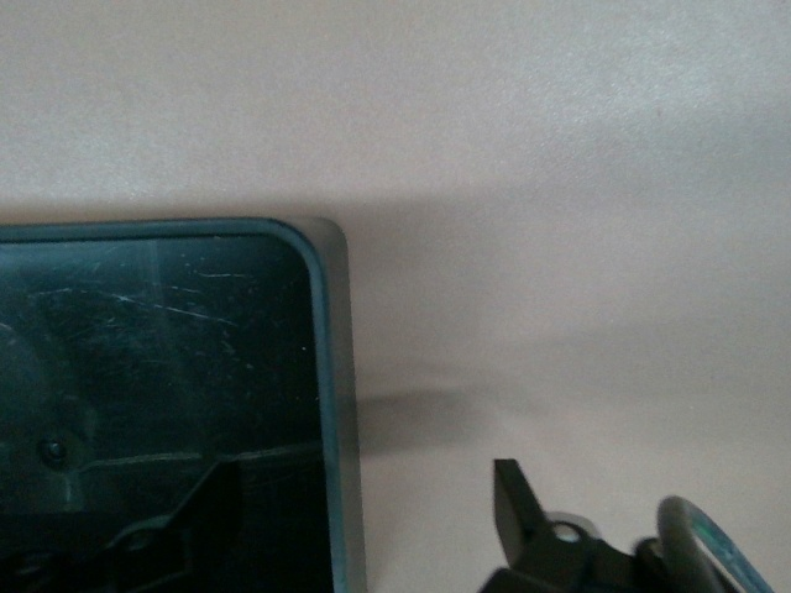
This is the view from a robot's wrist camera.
- What's the sideways correction so the jaws line up with the black box located at <336, 372>?
- left by 0.010m
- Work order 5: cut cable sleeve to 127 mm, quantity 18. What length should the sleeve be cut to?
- The sleeve should be cut to 127 mm.
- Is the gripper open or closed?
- I can't tell, because only part of the gripper is visible at the bottom edge.
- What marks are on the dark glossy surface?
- It has pale, thin scratches and small specks.
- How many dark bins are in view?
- Just one.
